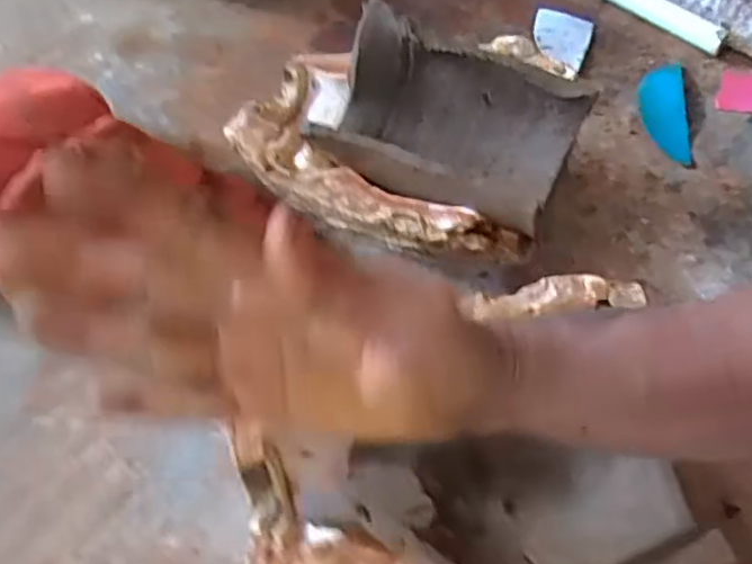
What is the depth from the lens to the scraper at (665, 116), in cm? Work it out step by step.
Opposite edges: (672, 65), (683, 166)
Physical size across the view ≈ 8.8 cm
Size in pixels = √((683 - 672)² + (166 - 65)²) = 102 px
Focal length ≈ 720 px
Depth = focal length × physical size / size in pixels = 720 × 8.8 / 102 = 62.1 cm
